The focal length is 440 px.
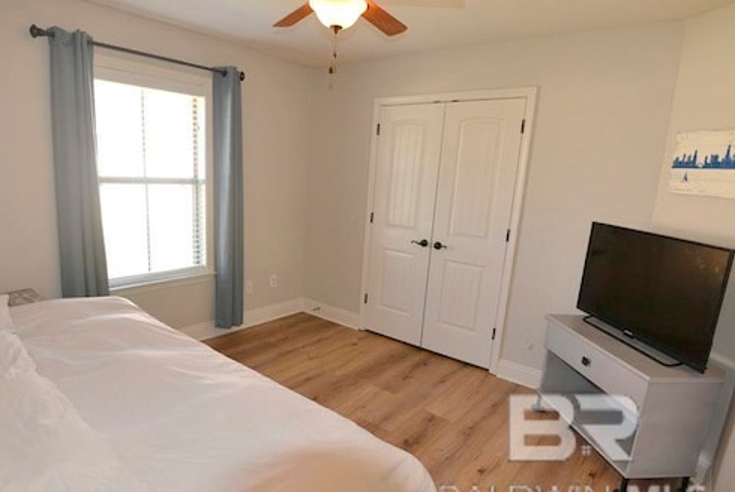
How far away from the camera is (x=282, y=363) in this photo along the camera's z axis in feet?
11.0

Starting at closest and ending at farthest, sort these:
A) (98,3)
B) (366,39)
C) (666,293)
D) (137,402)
(137,402) → (666,293) → (98,3) → (366,39)

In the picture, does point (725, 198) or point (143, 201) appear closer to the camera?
point (725, 198)

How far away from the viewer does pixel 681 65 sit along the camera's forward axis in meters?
2.72

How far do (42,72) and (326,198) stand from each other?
2.48 metres

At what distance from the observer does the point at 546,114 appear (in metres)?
3.19

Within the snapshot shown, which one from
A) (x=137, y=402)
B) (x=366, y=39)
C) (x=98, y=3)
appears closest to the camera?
(x=137, y=402)

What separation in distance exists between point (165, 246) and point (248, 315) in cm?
108

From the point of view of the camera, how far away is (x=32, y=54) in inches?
98.9

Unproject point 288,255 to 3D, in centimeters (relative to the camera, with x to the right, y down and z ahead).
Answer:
(-82, 11, 443)

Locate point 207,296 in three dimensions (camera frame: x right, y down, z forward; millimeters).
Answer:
(-1415, 446, 3709)

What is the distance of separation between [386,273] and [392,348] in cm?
69

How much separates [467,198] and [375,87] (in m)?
1.32

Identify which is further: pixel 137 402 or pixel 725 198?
pixel 725 198

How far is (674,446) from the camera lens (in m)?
2.17

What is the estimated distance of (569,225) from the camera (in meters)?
3.14

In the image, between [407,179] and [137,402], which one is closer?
[137,402]

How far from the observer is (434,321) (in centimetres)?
379

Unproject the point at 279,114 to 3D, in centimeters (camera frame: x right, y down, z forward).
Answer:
(-83, -122, 410)

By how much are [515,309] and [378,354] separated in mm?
1146

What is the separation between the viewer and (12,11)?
2417 mm

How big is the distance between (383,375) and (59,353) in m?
2.21

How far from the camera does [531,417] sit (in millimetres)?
2894
